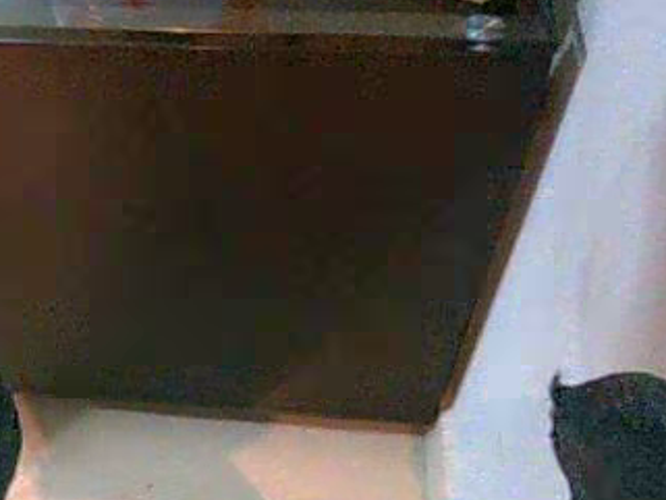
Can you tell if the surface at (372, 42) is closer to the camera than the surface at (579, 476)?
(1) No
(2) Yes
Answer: (1)
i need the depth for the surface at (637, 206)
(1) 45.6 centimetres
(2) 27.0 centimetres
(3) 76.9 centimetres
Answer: (1)
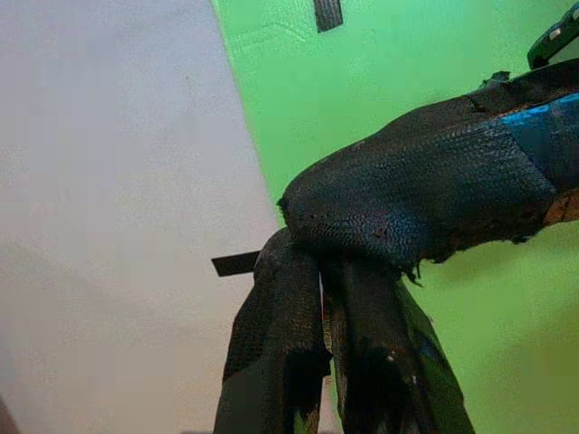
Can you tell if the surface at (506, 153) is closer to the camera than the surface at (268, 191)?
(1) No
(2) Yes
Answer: (2)
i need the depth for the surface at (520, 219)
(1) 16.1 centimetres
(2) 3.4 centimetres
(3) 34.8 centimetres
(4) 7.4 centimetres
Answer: (4)
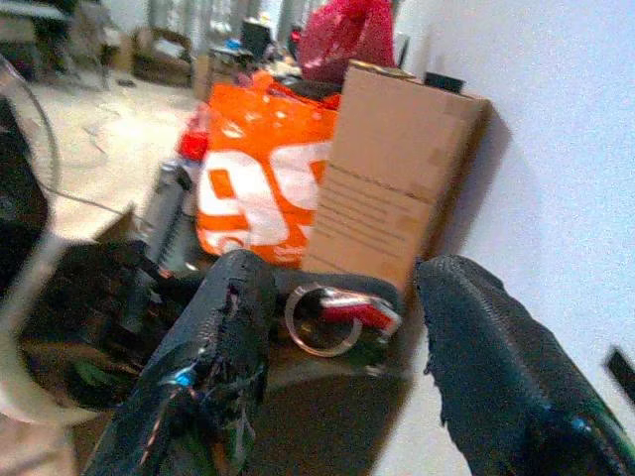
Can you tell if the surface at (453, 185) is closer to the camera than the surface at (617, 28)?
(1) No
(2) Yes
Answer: (1)
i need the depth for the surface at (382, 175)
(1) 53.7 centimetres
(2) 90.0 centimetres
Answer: (1)
